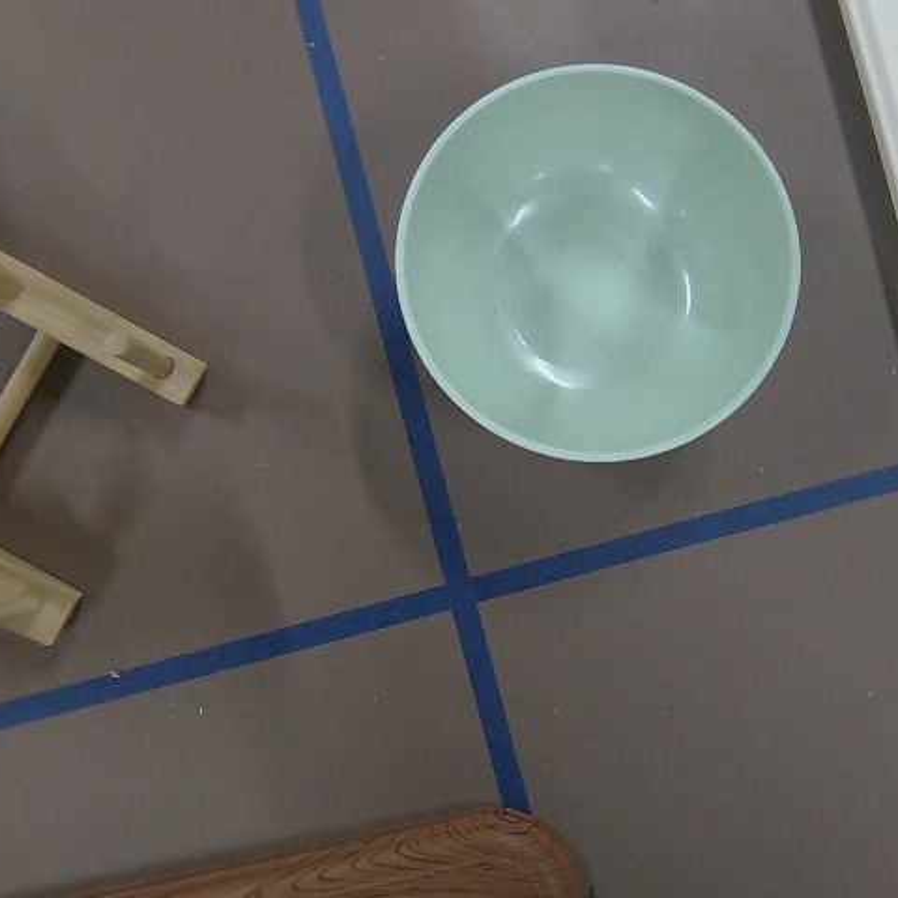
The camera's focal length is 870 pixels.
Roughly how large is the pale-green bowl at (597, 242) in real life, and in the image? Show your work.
Actual span ≈ 13.3 cm
Edge pixels: (395, 262), (797, 262)
Span in the image = 797 - 395 = 402 px
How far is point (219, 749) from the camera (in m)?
0.334
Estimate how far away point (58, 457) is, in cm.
34.1
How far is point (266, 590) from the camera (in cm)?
33.8
